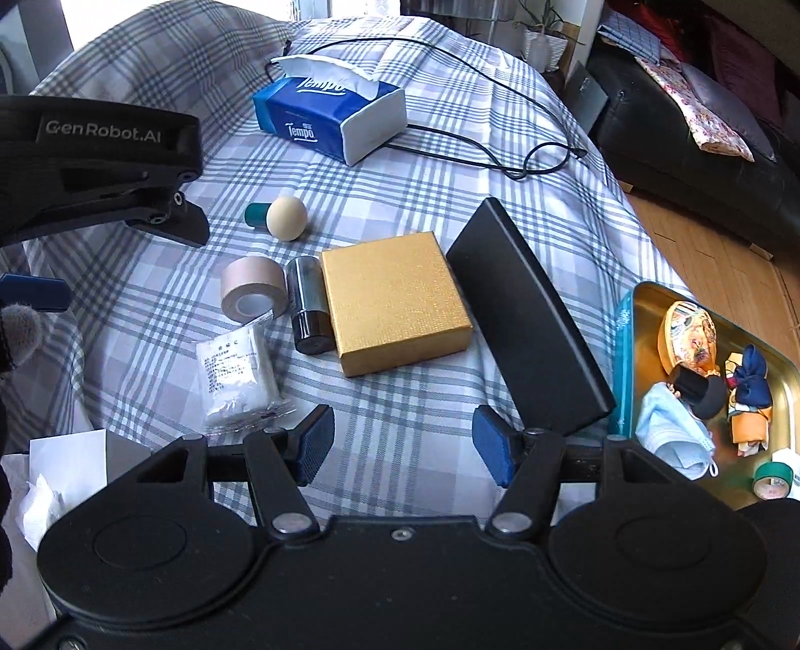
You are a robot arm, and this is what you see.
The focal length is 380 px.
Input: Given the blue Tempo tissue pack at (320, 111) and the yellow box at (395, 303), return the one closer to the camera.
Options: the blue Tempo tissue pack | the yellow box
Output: the yellow box
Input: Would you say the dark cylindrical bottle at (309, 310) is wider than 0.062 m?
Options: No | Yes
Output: No
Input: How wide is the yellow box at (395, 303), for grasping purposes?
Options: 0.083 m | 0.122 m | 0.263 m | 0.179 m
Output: 0.083 m
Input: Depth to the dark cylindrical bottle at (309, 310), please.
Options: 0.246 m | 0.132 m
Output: 0.246 m
